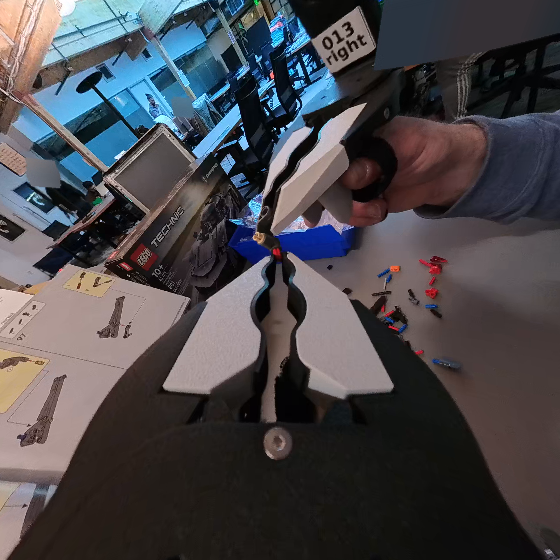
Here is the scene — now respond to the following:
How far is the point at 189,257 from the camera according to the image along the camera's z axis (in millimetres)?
532

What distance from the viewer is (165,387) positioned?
6.4cm

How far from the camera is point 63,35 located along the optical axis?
456.1 centimetres

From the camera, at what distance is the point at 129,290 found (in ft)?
1.221

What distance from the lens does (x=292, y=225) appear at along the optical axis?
1.690ft

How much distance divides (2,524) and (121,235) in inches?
193.56

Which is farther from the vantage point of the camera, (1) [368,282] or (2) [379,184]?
(1) [368,282]

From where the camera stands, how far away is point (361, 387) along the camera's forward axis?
64 mm

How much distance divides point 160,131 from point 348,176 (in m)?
0.809

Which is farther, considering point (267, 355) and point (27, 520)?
point (267, 355)

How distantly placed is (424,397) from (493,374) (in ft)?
1.035

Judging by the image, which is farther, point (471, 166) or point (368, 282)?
point (368, 282)

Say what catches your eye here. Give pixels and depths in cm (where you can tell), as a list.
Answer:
- small red pin (276, 253)
- table (500, 303): 31.8 cm

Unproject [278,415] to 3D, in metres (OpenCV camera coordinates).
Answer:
(-0.002, 0.210, 0.363)

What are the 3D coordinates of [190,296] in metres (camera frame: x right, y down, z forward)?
(-0.200, 0.036, 0.524)

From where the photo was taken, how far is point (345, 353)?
0.073m

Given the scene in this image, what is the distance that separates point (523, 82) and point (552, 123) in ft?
6.845

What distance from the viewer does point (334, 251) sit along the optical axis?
508mm
